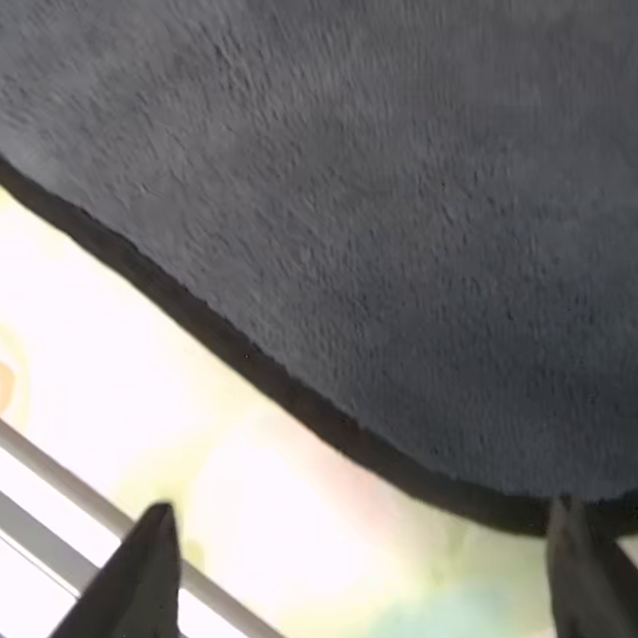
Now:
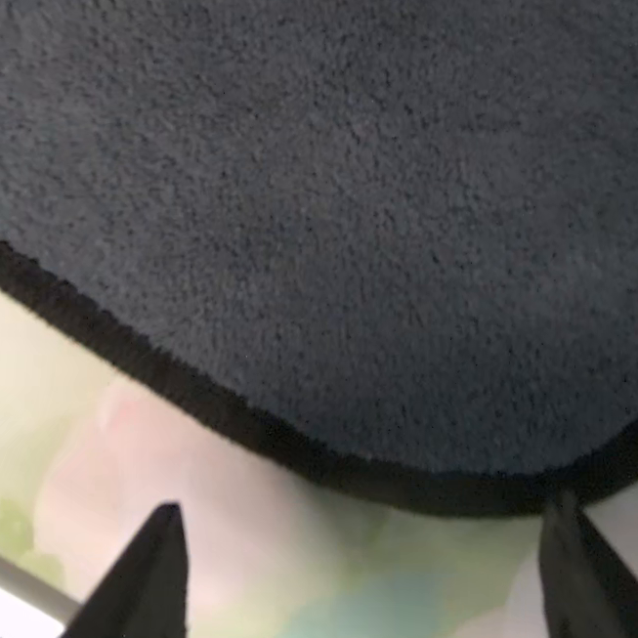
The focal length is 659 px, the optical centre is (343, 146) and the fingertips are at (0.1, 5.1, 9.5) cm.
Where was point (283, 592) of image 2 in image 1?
[379, 591]
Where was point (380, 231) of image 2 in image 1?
[467, 293]
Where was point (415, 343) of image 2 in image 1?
[492, 385]
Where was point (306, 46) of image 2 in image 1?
[414, 150]
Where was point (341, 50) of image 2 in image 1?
[440, 154]
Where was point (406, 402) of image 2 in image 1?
[484, 433]
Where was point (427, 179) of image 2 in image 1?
[504, 254]
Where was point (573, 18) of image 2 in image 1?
[621, 135]
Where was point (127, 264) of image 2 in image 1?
[272, 308]
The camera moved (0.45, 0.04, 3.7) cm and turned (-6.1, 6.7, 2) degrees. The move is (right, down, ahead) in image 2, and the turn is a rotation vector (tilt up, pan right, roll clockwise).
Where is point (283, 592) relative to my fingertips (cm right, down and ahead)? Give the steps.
Match in image 1: (379, 591)
Lens distortion: small
Without the rotation = (379, 591) rotated by (6.1, -6.7, -2) degrees = (315, 495)
Disparity in y = 495 - 592 = -97 px
Pixels from centre = 495 - 146 = 349 px
Depth = (focal length · move down - pixels from centre · move ahead) / disparity = (659 · 0.04 - 349 · 3.7) / (-97) = (26.36 - 1291.3) / (-97) = -1264.94 / (-97) = 13.0 cm
Right of the camera ≈ -1.2 cm
Down from the camera ≈ 8.2 cm
Offset = (right, down, depth) - fingertips = (-1.2, 8.2, 13.0) - (0.1, 5.1, 9.5) = (-1.3, 3.1, 3.5) cm
Between the fingers? no
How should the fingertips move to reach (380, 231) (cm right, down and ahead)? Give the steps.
Match in image 1: (467, 293)
Lens distortion: small, but non-square pixels can throw off triangulation
Estimated depth ≈ 11.3 cm
Right of the camera = (x - centre x) · depth / focal length = (380 - 343) · 11.3 / 659 = 0.6 cm
Down from the camera = (y - centre y) · depth / focal length = (231 - 146) · 11.3 / 659 = 1.5 cm
Offset = (right, down, depth) - fingertips = (0.6, 1.5, 11.3) - (0.1, 5.1, 9.5) = (0.5, -3.6, 1.8) cm
Between the fingers? no
